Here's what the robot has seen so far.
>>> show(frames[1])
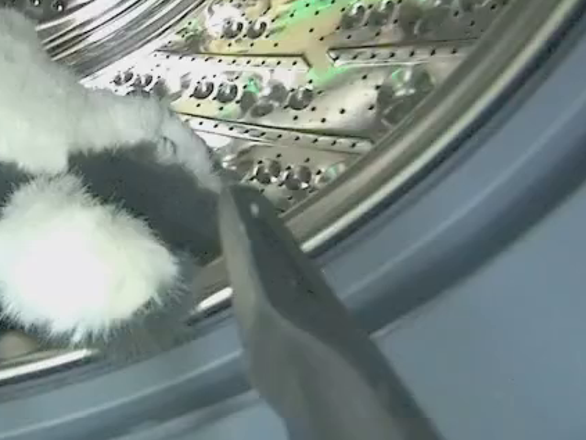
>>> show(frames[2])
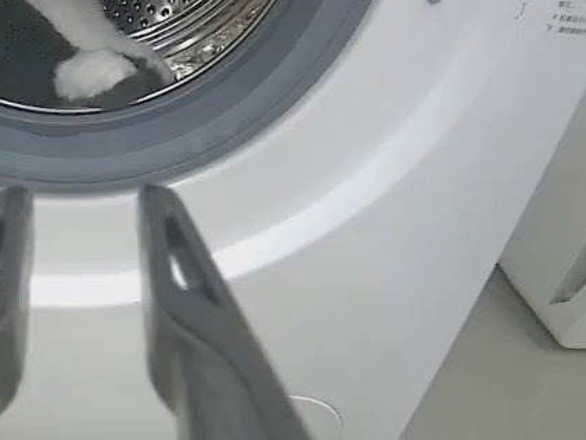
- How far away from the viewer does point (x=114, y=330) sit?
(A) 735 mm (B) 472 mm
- B
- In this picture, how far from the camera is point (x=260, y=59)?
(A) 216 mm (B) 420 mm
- B
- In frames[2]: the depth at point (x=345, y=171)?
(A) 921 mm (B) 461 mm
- B
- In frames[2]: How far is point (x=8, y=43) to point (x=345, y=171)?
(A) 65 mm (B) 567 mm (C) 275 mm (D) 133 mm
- C
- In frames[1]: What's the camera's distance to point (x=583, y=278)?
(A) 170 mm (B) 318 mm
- A
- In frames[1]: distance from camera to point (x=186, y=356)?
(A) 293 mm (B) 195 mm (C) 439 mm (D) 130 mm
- B
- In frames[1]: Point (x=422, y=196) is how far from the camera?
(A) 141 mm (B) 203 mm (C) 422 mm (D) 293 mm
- B
